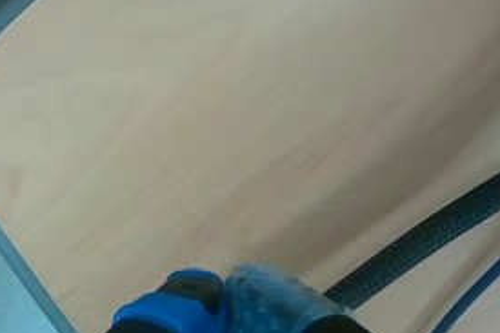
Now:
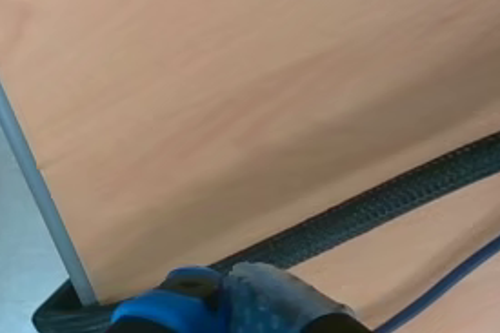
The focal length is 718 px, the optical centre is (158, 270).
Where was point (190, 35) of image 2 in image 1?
[167, 163]
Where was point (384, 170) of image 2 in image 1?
[363, 243]
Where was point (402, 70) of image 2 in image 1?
[361, 155]
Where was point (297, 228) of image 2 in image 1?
hidden
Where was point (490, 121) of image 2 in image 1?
[448, 182]
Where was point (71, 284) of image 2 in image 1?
out of view
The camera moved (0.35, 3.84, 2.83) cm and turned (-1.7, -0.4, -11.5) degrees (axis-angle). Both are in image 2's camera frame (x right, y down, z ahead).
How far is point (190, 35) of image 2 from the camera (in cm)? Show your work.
Same point in image 1: (167, 163)
Lens distortion: small
Corrected for the turn = (167, 163) rotated by (1.7, 0.4, 11.5) degrees = (195, 146)
Disparity in y = 146 − 35 = 111 px
Pixels from centre = 146 − 270 = -124 px
Depth = (focal length × move down − pixels from centre × move ahead) / disparity = (718 × 3.84 − (-124) × 2.83) / 111 = (2757.12 − (-350.92)) / 111 = 3108.04 / 111 = 28.0 cm
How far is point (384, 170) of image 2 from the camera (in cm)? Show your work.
Same point in image 1: (363, 243)
Lens distortion: small
Corrected for the turn = (363, 243) rotated by (1.7, 0.4, 11.5) degrees = (372, 264)
Disparity in y = 264 − 170 = 94 px
Pixels from centre = 264 − 270 = -6 px
Depth = (focal length × move down − pixels from centre × move ahead) / disparity = (718 × 3.84 − (-6) × 2.83) / 94 = (2757.12 − (-16.98)) / 94 = 2774.1 / 94 = 29.5 cm
